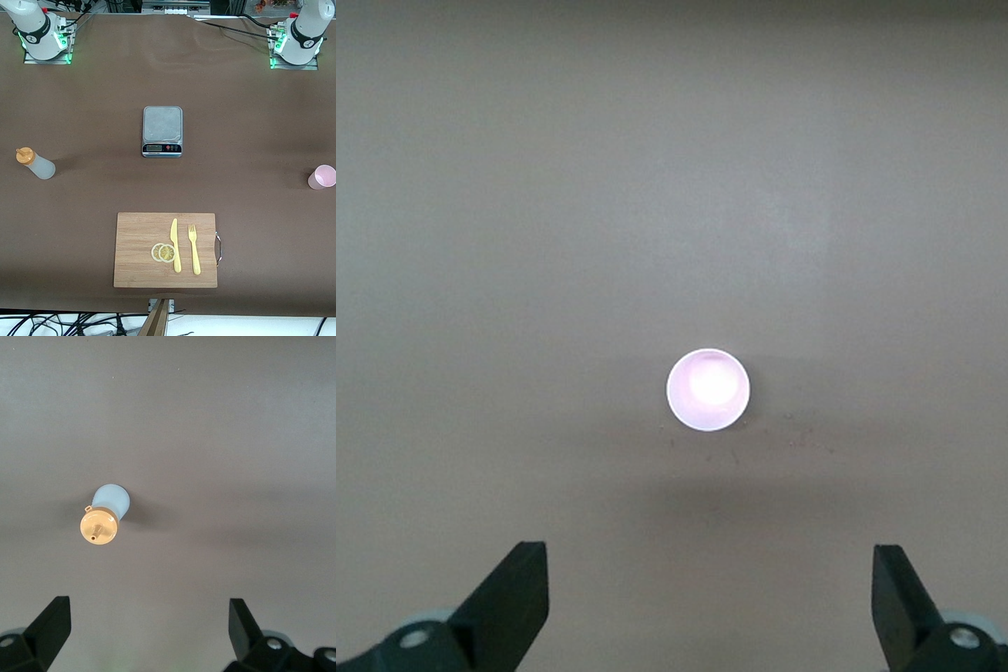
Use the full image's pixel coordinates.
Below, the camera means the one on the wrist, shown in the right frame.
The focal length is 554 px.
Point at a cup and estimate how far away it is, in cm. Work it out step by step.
Location: (706, 389)
Opposite edges: (667, 390), (749, 390)
Apparent span = 749 − 667 = 82 px
Physical span ≈ 8.0 cm
Depth = focal length × physical span / apparent span = 554 × 8.0 / 82 = 54.0 cm
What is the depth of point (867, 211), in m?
0.577
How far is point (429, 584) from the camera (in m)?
0.610
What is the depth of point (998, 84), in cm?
56.7
